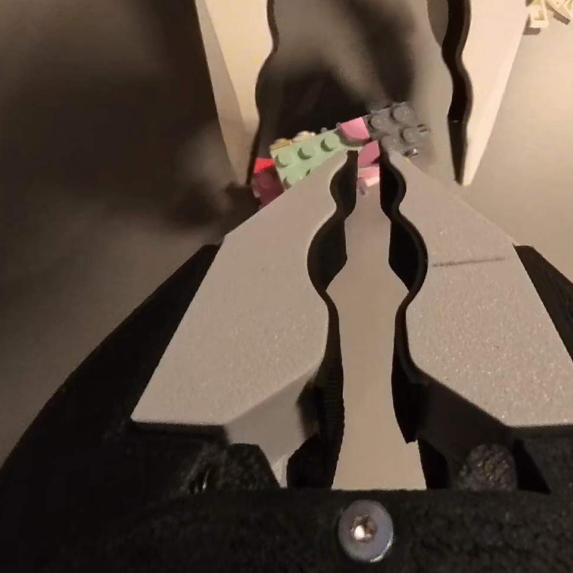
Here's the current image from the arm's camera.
Depth comparison of point (235,106) and point (283,71): the farther is point (283,71).
The distance from the camera to point (120,282) is 0.19 m.
The depth of point (405,399) is 0.08 m.
Out of point (356,30) and point (409,187), closest to the camera is point (409,187).
The camera is separated from point (497,396) by 0.07 m.
